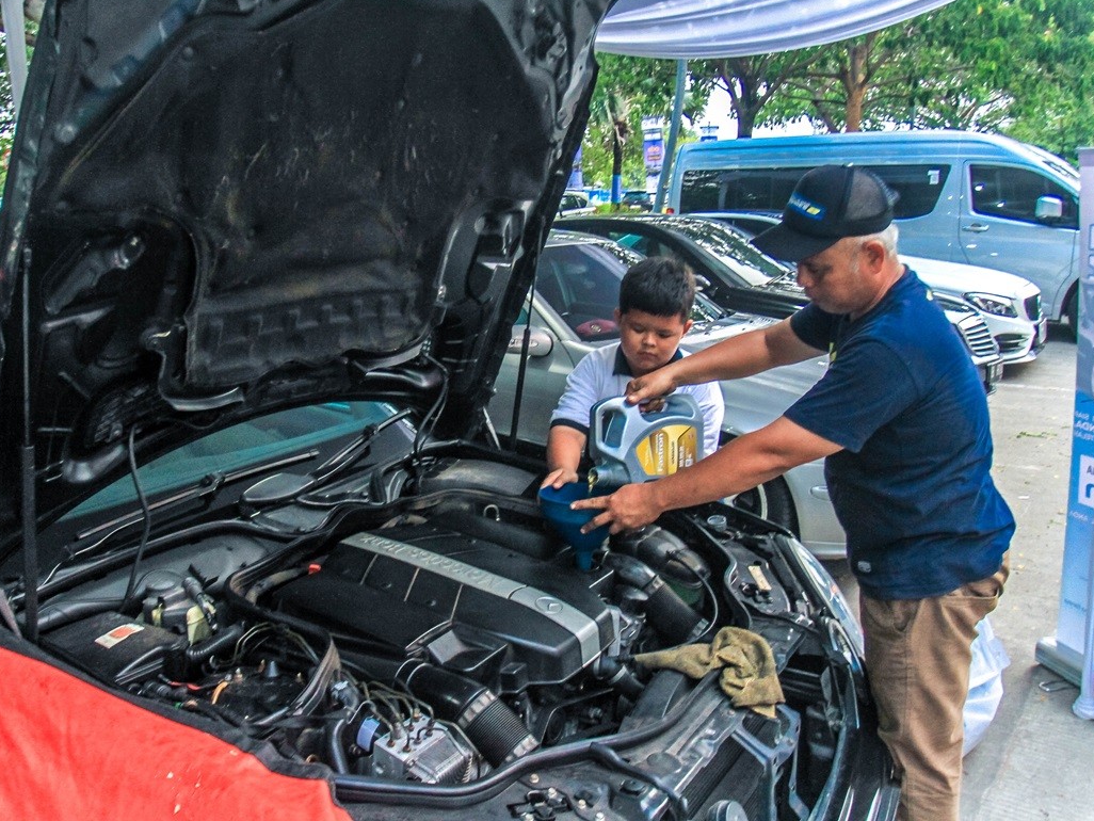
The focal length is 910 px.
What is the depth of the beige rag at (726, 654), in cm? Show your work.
Opposite edges: (634, 656), (776, 717)
True size ~ 31.5 cm
Size in the image = sqrt((776 - 634)**2 + (717 - 656)**2) = 155 px
Depth = focal length * true size / size in the image = 910 * 31.5 / 155 = 184.9 cm
